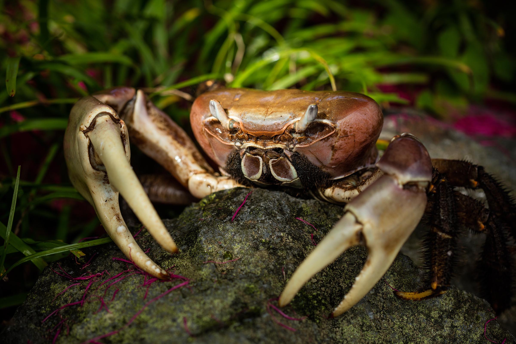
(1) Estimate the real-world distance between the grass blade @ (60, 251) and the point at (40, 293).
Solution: Approximately 20 mm
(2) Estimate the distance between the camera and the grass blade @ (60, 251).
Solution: Approximately 191 mm
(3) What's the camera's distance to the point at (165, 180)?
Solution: Approximately 267 mm
